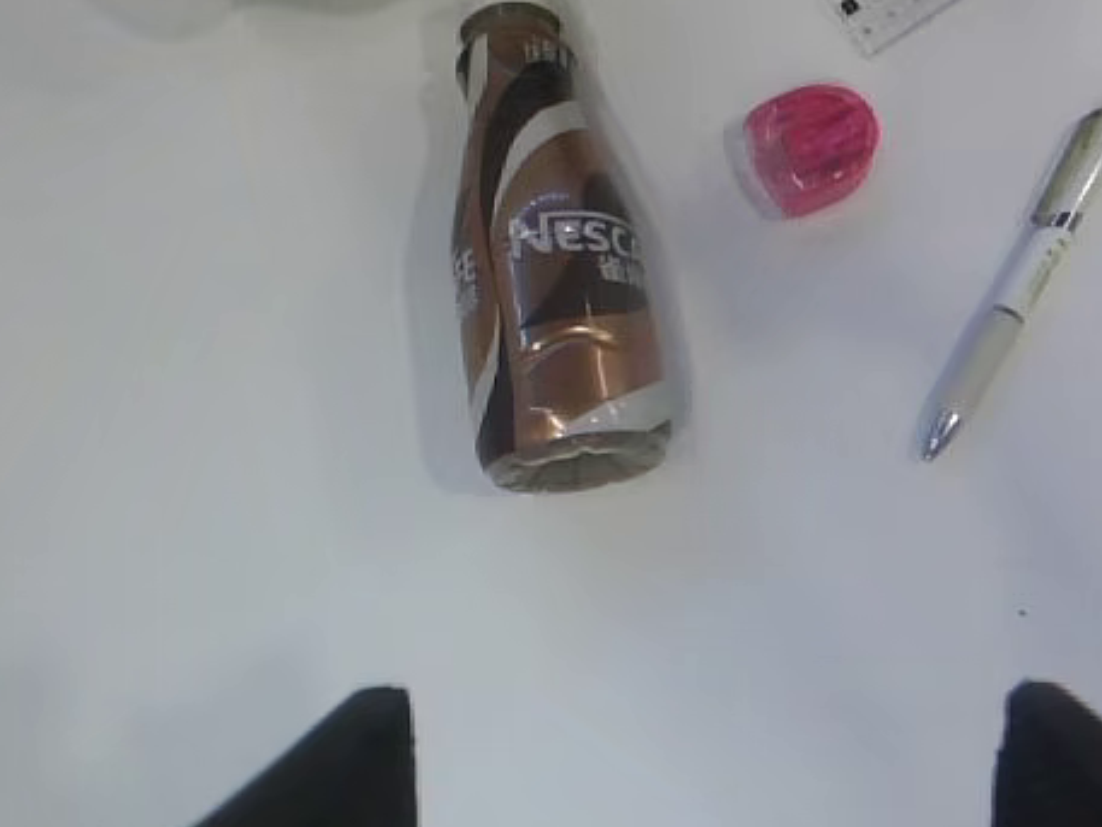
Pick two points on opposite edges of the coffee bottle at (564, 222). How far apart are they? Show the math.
Physical span ≈ 5.2 cm
Opposite edges: (454, 238), (628, 213)
Apparent span = √((628 − 454)² + (238 − 213)²) = 176 px
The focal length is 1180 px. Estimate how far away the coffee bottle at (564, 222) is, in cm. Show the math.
Distance = focal length × physical span ÷ apparent span = 1180 × 5.2 ÷ 176 = 34.9 cm
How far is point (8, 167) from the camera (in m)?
0.403
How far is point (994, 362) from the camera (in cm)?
37.9
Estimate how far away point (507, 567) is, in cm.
37.5
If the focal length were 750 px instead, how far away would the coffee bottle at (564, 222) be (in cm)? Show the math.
Distance = focal length × physical span ÷ apparent span = 750 × 5.2 ÷ 176 = 22.2 cm
